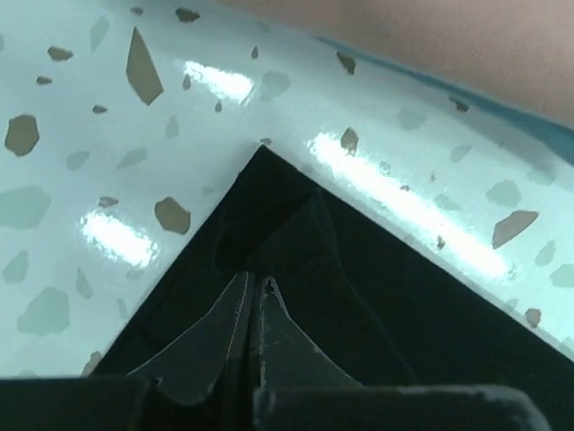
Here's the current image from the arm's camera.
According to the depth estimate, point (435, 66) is 134 mm from the camera.
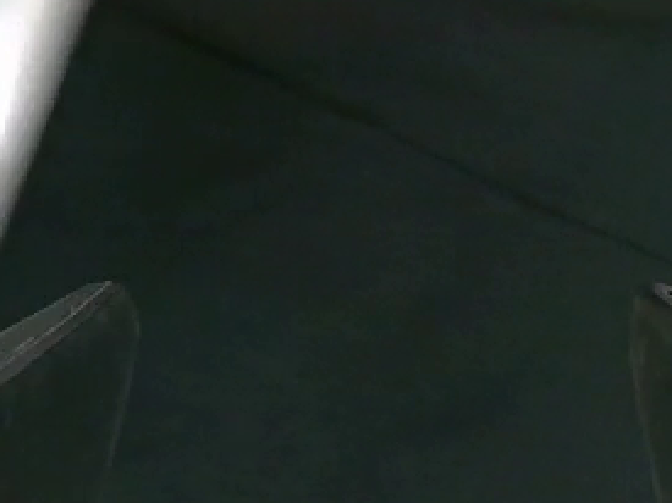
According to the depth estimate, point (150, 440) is 254 mm from the camera.
